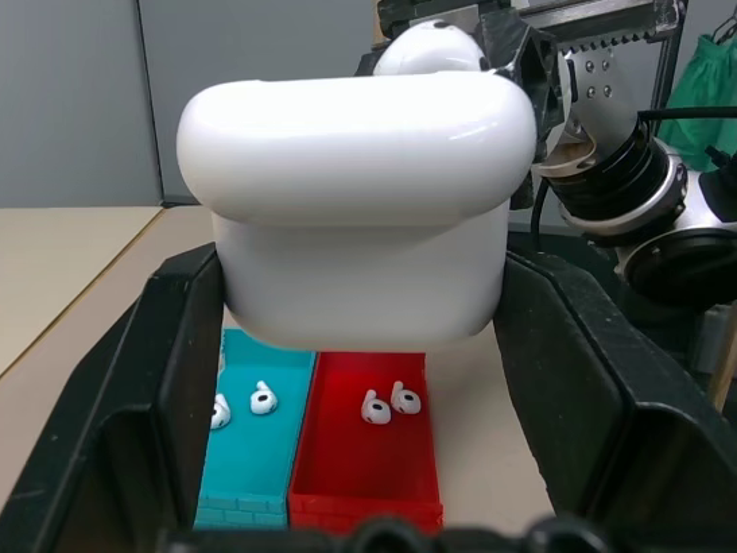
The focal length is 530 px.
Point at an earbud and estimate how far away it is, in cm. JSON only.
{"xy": [406, 401], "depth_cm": 33.1}
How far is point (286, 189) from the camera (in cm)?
7.5
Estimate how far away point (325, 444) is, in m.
0.32
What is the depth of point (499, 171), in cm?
7.2
